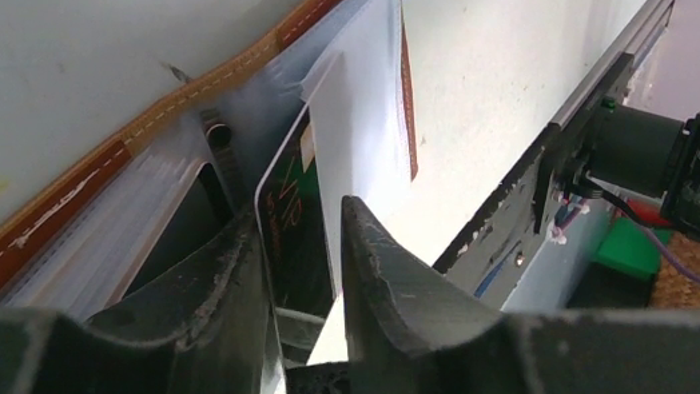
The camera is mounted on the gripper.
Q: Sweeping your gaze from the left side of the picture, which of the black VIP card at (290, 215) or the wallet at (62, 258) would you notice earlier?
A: The wallet.
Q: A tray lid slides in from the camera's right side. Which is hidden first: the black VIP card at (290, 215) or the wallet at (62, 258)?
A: The black VIP card.
